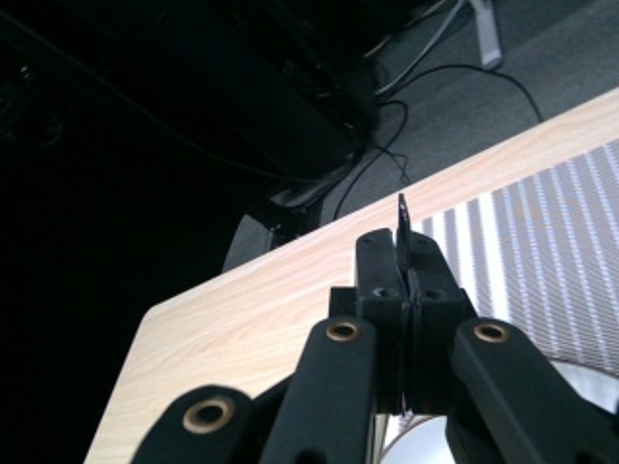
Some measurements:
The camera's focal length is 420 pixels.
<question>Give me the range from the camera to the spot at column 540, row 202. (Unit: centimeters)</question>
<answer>29 cm</answer>
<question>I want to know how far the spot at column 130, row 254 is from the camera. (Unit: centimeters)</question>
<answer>142 cm</answer>
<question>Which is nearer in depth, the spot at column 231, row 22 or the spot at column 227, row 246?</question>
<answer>The spot at column 231, row 22</answer>
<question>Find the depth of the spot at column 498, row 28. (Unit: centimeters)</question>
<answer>151 cm</answer>
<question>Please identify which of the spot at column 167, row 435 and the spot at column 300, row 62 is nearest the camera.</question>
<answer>The spot at column 167, row 435</answer>
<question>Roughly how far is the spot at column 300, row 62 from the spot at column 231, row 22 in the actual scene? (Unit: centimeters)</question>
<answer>30 cm</answer>
